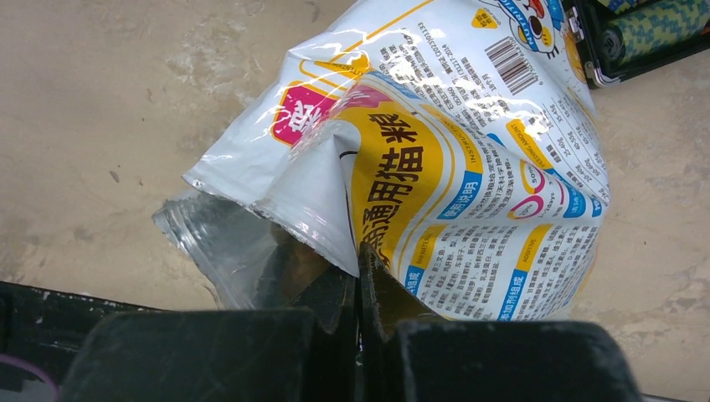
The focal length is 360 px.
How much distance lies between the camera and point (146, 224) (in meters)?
0.392

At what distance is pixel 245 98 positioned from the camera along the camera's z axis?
0.368m

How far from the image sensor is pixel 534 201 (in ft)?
0.604

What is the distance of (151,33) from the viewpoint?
14.29 inches

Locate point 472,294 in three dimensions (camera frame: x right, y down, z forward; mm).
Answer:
(62, 49, 202)

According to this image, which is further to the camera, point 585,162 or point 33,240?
point 33,240

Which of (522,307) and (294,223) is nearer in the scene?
(294,223)

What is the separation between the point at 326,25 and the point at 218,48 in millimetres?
110

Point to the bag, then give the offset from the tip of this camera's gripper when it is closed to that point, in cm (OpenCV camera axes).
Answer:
(469,167), offset (5.1, -4.4, 1.9)

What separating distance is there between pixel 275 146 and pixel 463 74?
0.374ft

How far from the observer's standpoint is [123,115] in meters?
0.376

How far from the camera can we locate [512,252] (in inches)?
7.82

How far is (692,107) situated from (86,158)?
61.7 centimetres

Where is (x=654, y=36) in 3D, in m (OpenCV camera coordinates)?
(0.243, -0.141, 0.298)

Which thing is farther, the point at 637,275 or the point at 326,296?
the point at 637,275

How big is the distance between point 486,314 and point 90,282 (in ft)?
1.400

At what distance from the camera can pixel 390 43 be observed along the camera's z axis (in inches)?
8.15

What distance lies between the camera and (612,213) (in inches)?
14.37
